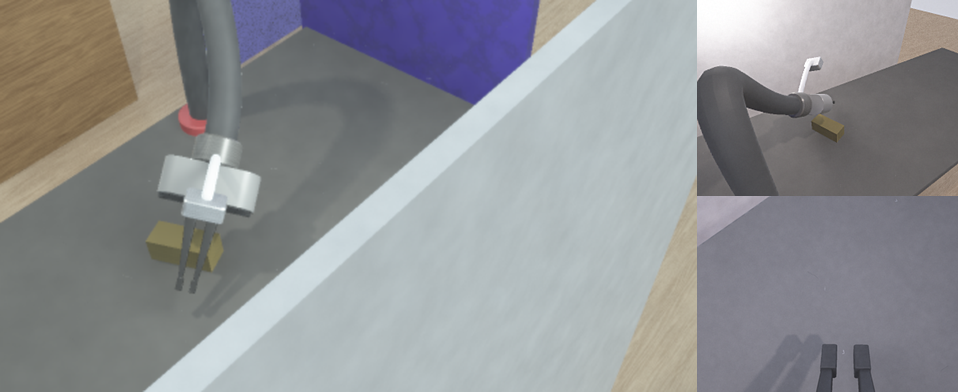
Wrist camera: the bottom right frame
> which one is more distant the spot at pixel column 784, row 370 or the spot at pixel column 841, row 285
The more distant is the spot at pixel column 841, row 285.
> which one is more distant the spot at pixel column 791, row 340 or the spot at pixel column 956, row 302
The more distant is the spot at pixel column 956, row 302.
> Measure how far the spot at pixel column 956, row 302 and the spot at pixel column 841, row 285 are from each other. No need to be exact.
12 cm or so.
